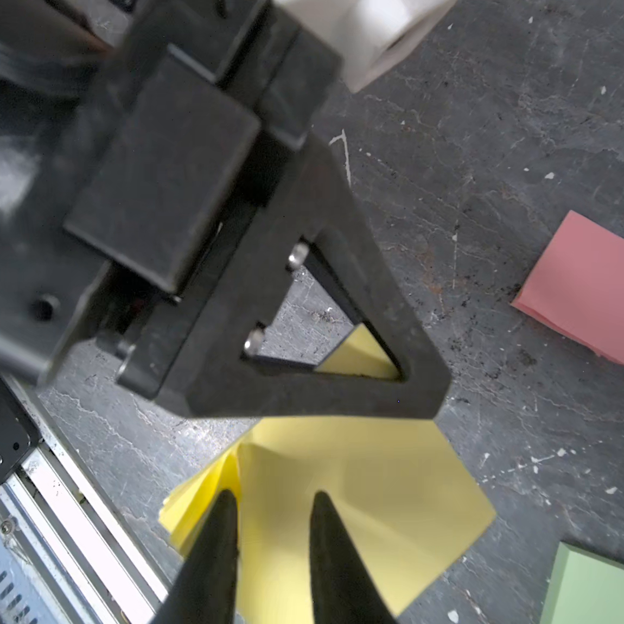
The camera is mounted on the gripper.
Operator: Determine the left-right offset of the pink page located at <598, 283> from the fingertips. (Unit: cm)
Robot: That's 22.4 cm right.
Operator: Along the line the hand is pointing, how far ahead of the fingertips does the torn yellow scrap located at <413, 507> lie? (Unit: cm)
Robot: About 1.2 cm along the axis.
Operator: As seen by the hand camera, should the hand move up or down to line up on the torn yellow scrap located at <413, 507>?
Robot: Camera frame says down.
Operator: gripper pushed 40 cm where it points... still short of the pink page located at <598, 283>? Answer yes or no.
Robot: no
